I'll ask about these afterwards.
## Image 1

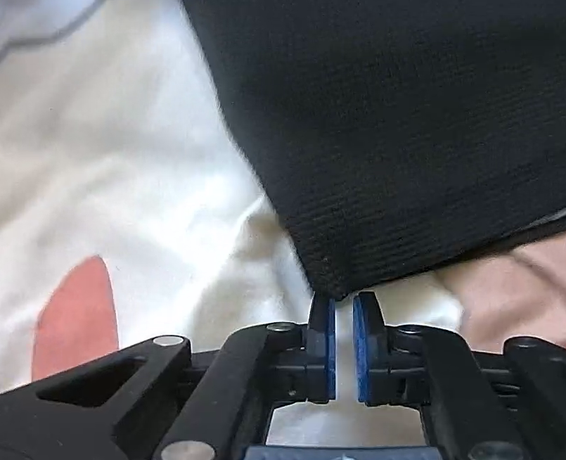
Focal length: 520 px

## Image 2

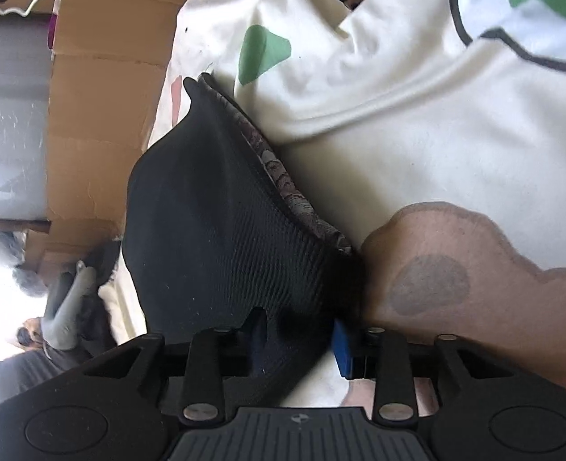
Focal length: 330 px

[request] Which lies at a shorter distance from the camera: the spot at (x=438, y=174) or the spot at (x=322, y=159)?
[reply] spot at (x=438, y=174)
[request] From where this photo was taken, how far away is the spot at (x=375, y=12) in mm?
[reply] 125
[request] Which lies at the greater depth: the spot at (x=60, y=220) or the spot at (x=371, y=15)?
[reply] spot at (x=60, y=220)
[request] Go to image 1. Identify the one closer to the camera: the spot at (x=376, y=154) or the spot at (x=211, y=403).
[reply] spot at (x=211, y=403)
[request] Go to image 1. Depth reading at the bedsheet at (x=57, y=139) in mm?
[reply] 196
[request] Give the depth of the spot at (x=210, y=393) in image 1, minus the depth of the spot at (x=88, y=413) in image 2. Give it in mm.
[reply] 26
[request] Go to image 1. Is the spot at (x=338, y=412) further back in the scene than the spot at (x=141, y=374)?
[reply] Yes.
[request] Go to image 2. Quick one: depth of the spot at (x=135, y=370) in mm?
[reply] 67
